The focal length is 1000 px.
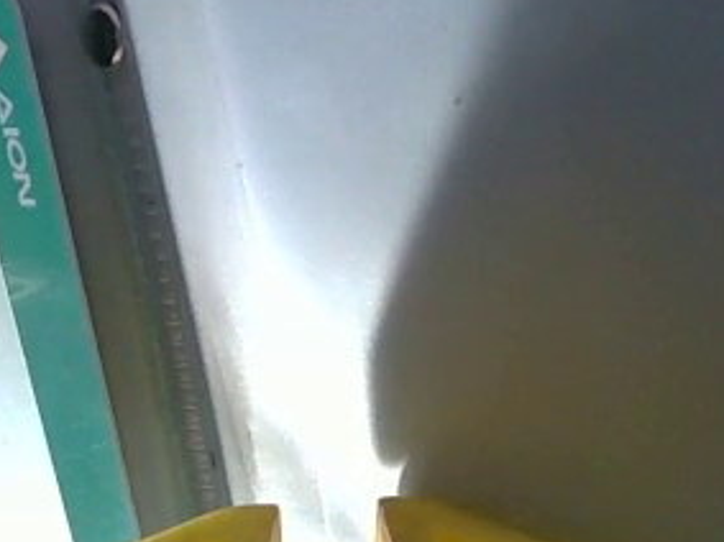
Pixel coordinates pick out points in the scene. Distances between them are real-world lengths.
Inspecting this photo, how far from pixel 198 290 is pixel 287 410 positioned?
15 mm

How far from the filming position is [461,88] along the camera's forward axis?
0.249 ft

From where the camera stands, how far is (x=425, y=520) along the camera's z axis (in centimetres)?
8.7

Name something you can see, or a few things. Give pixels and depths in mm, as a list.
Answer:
- teal credit card [49,287]: 108 mm
- sleeve [561,134]: 73 mm

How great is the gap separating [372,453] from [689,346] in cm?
3.5

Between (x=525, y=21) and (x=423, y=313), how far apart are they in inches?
1.08

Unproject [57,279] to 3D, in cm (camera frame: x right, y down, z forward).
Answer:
(-3.3, 0.1, 10.7)

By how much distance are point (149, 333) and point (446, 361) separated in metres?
0.04

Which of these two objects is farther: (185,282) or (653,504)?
(185,282)

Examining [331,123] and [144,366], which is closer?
[331,123]

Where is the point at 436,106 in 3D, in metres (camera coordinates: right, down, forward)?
(0.006, -0.013, 0.078)

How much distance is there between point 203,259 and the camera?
0.327 feet

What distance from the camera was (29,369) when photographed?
0.11 meters

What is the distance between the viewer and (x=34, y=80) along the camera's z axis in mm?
97

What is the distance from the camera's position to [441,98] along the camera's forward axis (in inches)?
3.04

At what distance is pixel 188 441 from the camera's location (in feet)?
0.37

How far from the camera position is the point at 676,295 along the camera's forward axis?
0.07m
